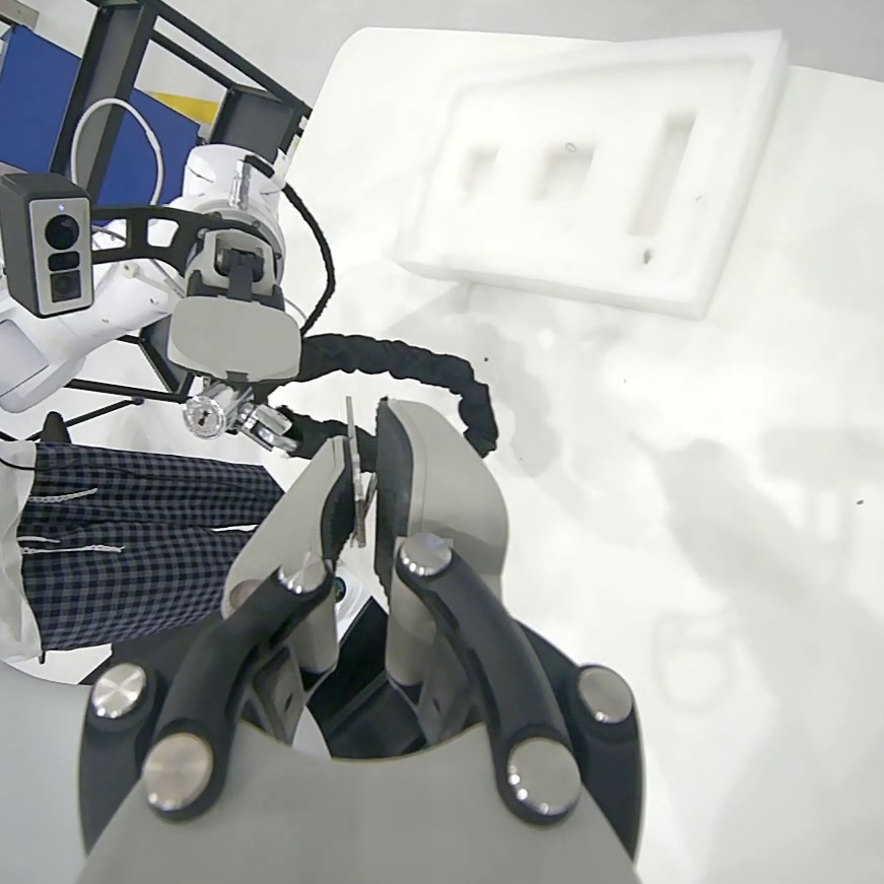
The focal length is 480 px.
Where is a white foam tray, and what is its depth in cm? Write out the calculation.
Pixel: (594, 173)
Opposite edges: (569, 298), (606, 46)
Size in pixels = √((606 − 569)² + (298 − 46)²) = 255 px
Actual size ≈ 21.4 cm
Depth = focal length × actual size / size in pixels = 480 × 21.4 / 255 = 40.3 cm
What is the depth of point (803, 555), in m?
0.314
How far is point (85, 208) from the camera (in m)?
0.243
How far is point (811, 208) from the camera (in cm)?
32.5
